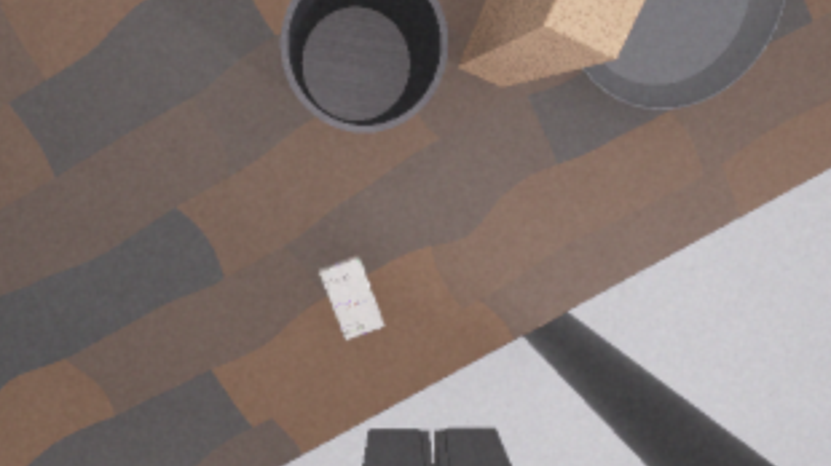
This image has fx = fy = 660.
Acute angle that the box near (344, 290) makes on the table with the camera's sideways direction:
71°
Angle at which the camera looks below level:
78°
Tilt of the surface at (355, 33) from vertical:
90°
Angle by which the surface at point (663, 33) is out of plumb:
90°
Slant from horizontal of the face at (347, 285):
0°
